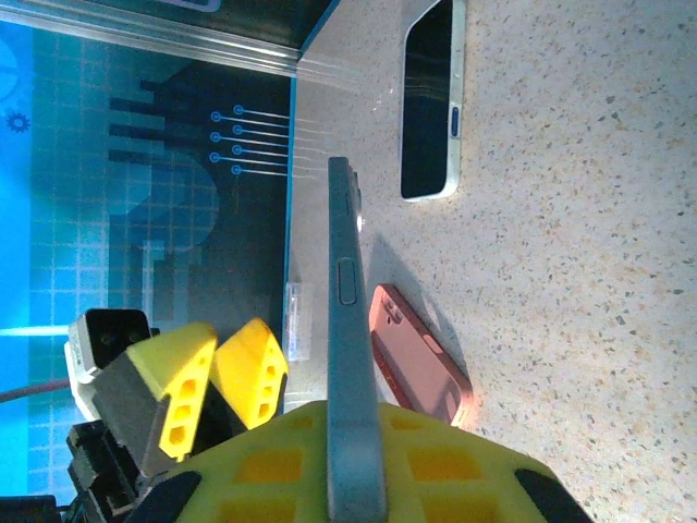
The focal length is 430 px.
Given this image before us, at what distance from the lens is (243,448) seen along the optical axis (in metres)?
0.071

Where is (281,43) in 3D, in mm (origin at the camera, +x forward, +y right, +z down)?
(780, -126, -410)

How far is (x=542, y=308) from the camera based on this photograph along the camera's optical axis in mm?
238

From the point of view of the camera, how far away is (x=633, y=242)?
0.630 feet

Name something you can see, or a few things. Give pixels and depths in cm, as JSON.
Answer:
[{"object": "table", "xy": [566, 218], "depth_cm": 22.6}, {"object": "pink phone case", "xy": [419, 354], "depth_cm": 35.1}]

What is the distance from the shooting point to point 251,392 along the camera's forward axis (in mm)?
242

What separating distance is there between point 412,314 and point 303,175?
401mm

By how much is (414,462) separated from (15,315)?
814 mm

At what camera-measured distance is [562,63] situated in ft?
0.756

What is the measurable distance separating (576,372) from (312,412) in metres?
0.184

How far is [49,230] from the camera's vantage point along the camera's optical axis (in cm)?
68.6

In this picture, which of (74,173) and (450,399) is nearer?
(450,399)

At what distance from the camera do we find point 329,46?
0.596 metres

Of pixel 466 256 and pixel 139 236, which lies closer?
pixel 466 256

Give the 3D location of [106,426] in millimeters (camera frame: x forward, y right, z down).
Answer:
(225, -130, 86)

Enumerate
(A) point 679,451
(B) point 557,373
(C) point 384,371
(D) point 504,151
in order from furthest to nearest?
(C) point 384,371 > (D) point 504,151 > (B) point 557,373 > (A) point 679,451

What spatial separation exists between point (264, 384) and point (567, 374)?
0.165 metres

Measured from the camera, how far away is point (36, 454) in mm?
676
